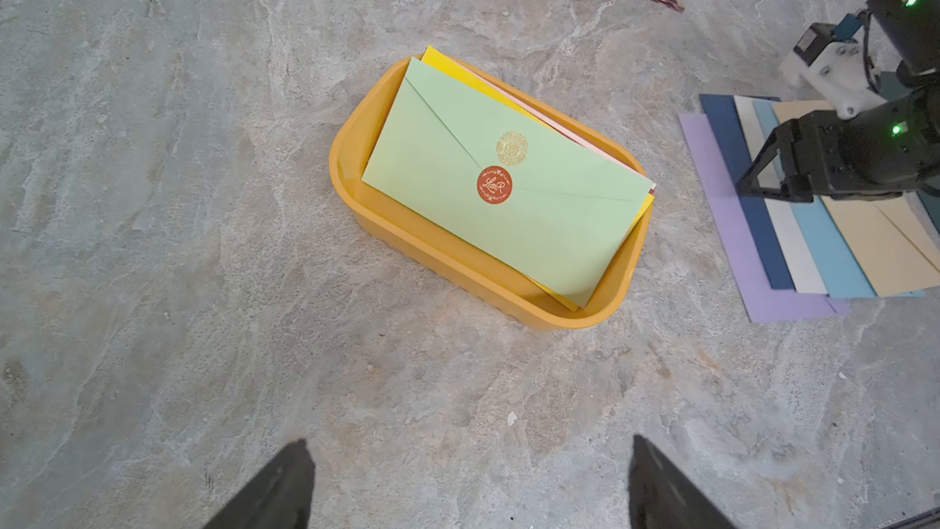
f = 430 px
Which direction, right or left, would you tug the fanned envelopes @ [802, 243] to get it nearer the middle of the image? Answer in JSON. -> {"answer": "left"}
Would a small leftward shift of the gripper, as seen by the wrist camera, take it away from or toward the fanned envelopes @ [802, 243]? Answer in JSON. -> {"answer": "away from"}
